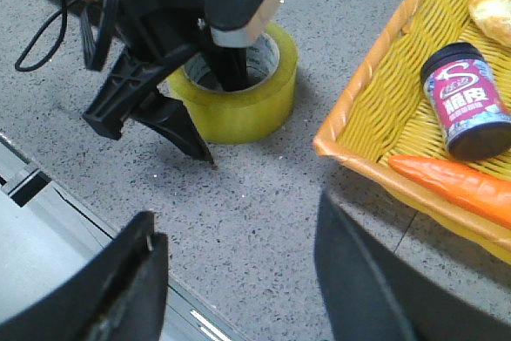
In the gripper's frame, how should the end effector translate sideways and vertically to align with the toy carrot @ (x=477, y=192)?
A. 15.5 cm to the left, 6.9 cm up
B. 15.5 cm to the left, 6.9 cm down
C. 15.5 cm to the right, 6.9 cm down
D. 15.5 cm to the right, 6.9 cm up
C
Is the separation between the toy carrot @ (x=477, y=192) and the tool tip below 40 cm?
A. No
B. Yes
B
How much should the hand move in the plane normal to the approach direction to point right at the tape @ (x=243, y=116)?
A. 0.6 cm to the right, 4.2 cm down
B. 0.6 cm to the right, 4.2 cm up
A
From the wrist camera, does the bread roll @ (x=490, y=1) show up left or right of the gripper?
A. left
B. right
B
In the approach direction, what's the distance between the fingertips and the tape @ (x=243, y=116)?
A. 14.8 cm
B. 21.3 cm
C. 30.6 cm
B
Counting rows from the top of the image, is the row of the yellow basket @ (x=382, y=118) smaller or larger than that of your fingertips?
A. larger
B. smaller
B
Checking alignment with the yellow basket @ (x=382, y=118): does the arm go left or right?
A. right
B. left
A
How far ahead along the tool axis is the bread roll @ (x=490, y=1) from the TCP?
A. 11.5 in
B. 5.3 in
A
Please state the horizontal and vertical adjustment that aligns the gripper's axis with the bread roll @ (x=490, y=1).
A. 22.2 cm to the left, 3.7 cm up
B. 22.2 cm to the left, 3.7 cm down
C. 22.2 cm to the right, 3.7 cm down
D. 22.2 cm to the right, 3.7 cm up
D
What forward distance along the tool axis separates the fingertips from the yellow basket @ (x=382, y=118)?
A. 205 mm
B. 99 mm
A
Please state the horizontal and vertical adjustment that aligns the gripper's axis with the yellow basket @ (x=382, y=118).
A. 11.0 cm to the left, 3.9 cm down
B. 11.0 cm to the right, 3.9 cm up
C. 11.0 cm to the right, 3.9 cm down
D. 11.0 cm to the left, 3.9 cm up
C
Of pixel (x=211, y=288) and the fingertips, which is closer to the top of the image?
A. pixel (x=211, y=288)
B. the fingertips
B
